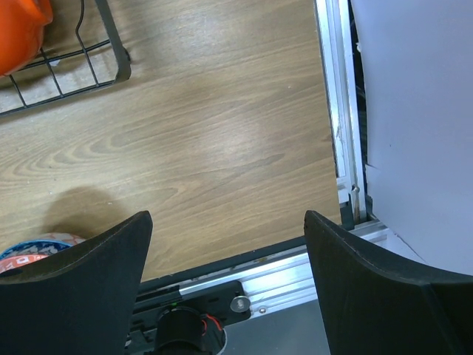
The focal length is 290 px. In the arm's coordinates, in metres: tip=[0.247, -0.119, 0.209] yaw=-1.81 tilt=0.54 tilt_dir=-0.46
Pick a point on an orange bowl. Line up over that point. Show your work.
Orange bowl: pixel (24, 18)
Spot straight below the gripper: (211, 138)
Offset right in the image ≈ -0.132 m
Offset up in the image ≈ 0.110 m
Image right, in the arm's axes = (cos(yaw), sin(yaw)) = (cos(-1.81), sin(-1.81)) = (-0.237, -0.972)
Image up, in the arm's axes = (-sin(yaw), cos(yaw)) = (0.972, -0.237)
Move = offset right × image right + offset up × image up = -0.132 × (-0.237, -0.972) + 0.110 × (0.972, -0.237) = (0.138, 0.102) m
Target = tip + move = (0.247, -0.119) + (0.138, 0.102) = (0.385, -0.017) m
Distance to move = √(0.138² + 0.102²) = 0.172 m
Lined up before the move (within 0.02 m)? 0.172 ≥ 0.02, so no
